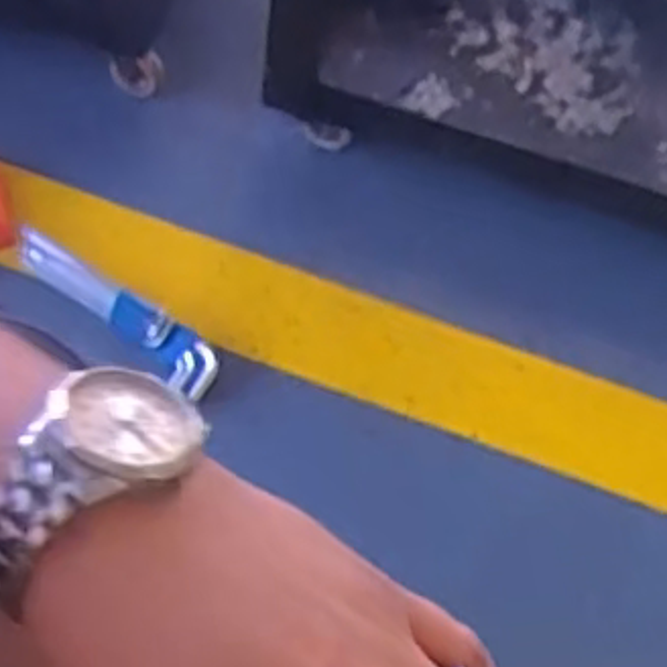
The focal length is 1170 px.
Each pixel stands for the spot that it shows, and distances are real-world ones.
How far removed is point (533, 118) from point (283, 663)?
3.044 ft

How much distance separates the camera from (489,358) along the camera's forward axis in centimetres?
105.3

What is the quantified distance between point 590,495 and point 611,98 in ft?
1.304

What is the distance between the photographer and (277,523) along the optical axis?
308 millimetres

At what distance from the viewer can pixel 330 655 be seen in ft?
0.913

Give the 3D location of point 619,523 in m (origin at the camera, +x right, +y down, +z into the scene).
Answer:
(0.239, 0.160, 0.998)

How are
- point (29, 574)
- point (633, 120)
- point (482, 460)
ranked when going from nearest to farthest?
point (29, 574) < point (482, 460) < point (633, 120)

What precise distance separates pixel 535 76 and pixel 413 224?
0.194 metres

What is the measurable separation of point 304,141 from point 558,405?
0.358 m

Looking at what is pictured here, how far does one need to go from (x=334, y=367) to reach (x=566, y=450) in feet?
0.695

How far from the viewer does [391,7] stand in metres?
1.206

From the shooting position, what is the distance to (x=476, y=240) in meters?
1.115

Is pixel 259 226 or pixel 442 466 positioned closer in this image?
pixel 442 466

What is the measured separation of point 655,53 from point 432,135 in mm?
252

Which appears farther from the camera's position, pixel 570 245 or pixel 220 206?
pixel 220 206

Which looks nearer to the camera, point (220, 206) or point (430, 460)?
point (430, 460)

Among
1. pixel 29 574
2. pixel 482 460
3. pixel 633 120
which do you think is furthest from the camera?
pixel 633 120

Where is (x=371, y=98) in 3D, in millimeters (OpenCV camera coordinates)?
(35, -221, 1113)

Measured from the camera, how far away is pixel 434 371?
3.422ft

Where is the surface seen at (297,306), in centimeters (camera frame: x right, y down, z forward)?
(-3.3, -2.5, 107.3)

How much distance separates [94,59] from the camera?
3.869 ft

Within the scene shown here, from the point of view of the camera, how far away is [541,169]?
1106 mm

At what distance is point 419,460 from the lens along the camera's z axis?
102.5 cm
